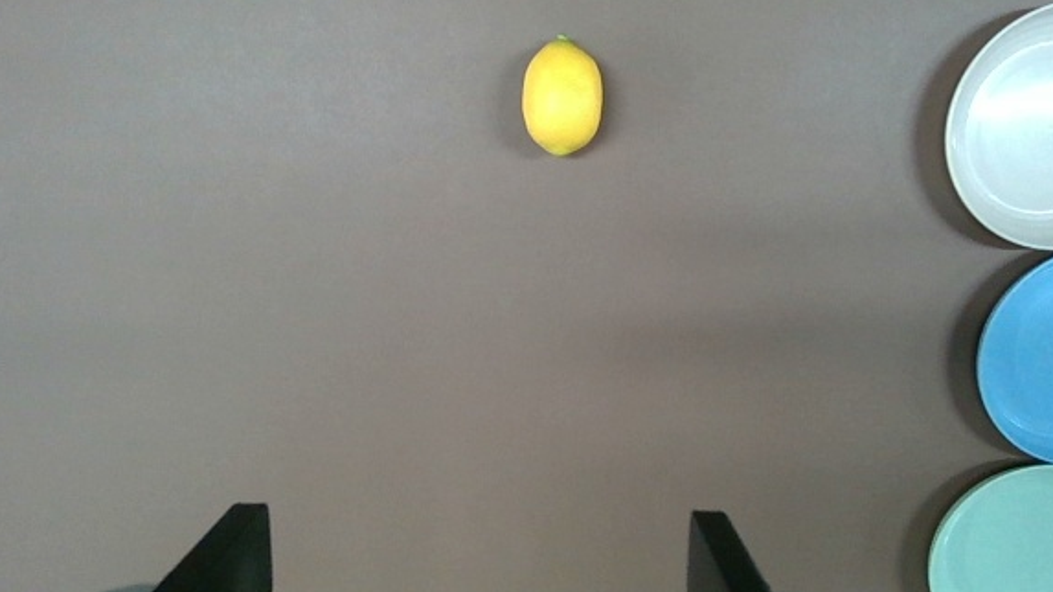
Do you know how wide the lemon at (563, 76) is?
61mm

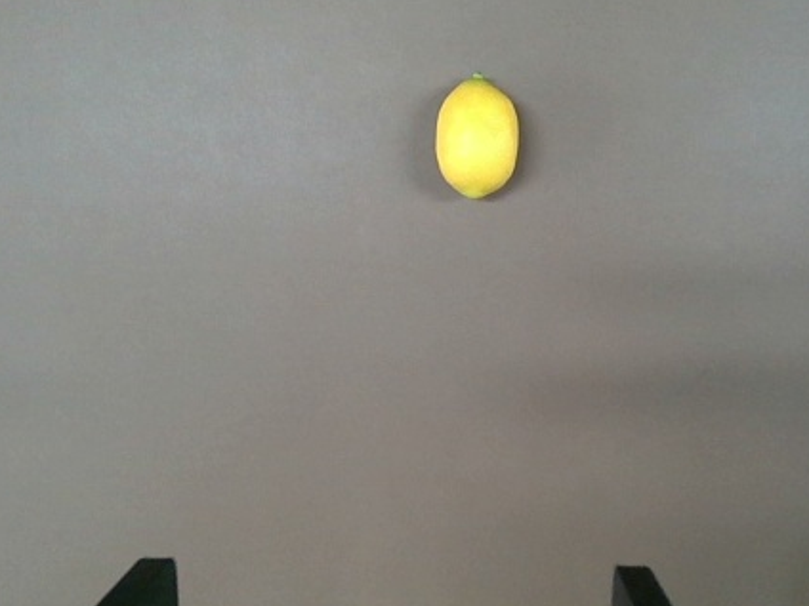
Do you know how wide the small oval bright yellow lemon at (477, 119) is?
61mm

